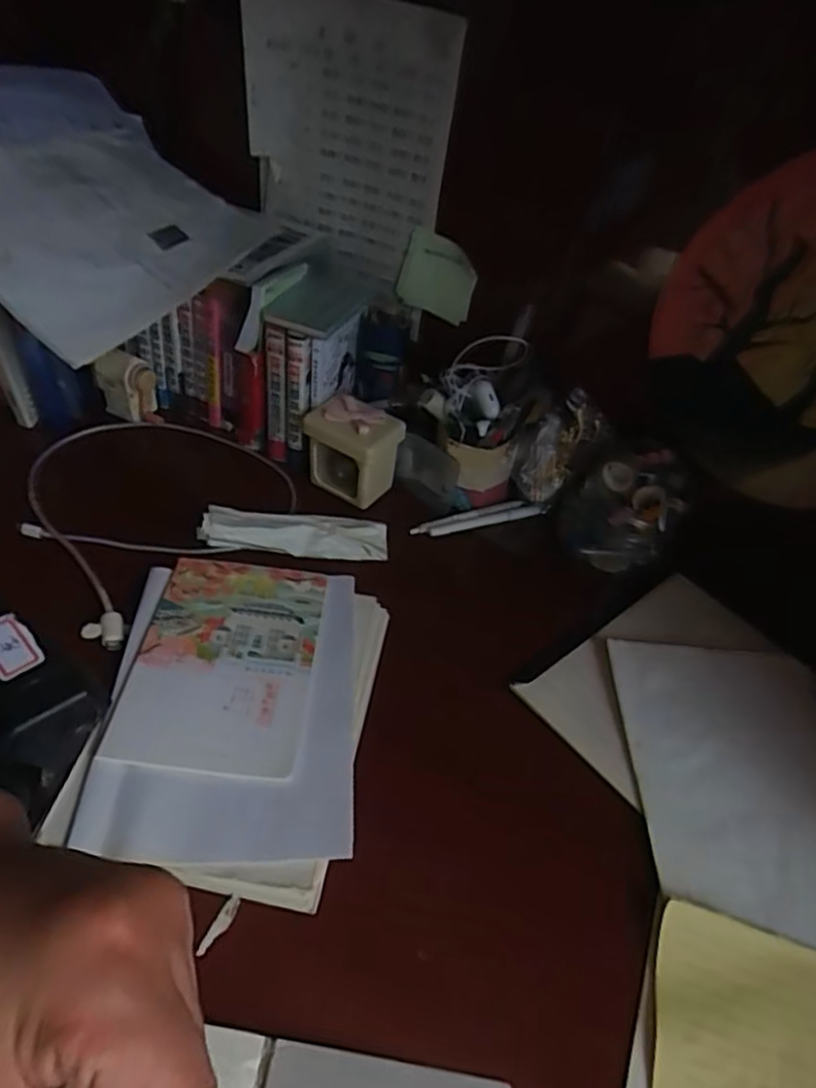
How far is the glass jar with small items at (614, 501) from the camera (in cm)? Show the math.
Edge pixels: (555, 507), (688, 507)
True span ~ 13.7 cm
Span in pixels = 688 - 555 = 133 px
Focal length ~ 650 px
Depth = focal length * true span / span in pixels = 650 * 13.7 / 133 = 67.0 cm
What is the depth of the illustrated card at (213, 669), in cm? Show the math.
Edge pixels: (232, 563), (196, 771)
True span ~ 17.6 cm
Span in pixels = sqrt((232 - 196)**2 + (771 - 563)**2) = 211 px
Depth = focal length * true span / span in pixels = 650 * 17.6 / 211 = 54.2 cm
